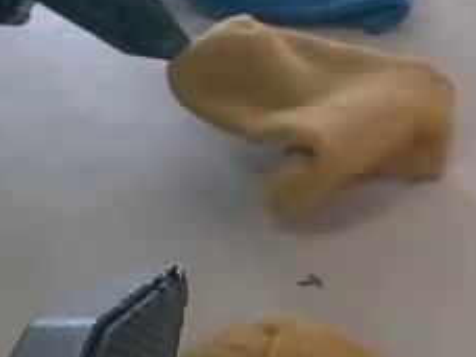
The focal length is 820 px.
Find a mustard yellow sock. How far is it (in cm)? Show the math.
Pixel: (351, 111)
Edge pixels: (173, 94), (445, 159)
Apparent size = √((445 - 173)² + (159 - 94)²) = 280 px
Real size ≈ 11.2 cm
Depth = focal length · real size / apparent size = 820 · 11.2 / 280 = 32.8 cm
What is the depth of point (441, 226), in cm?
30.4
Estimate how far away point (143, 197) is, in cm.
31.7
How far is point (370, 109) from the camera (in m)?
0.307
